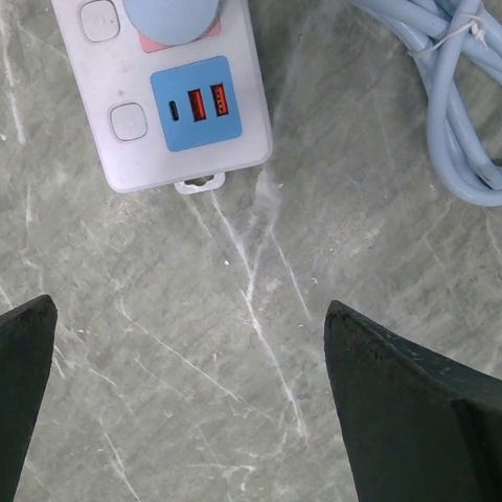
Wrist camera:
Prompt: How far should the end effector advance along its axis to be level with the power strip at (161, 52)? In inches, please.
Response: Approx. 4.0 inches.

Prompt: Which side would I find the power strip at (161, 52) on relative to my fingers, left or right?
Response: Left.

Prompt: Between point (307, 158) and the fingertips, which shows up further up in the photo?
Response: Point (307, 158).

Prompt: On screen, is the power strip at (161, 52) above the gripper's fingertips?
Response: Yes.

